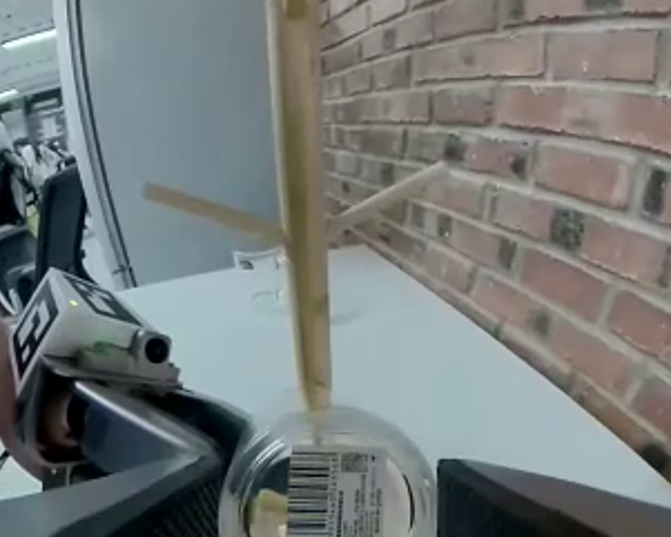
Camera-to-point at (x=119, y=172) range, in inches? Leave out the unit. 29.8
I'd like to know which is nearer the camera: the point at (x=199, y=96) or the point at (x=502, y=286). point at (x=502, y=286)
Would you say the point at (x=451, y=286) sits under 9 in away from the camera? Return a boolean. False
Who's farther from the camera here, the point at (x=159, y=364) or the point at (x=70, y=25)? point at (x=70, y=25)
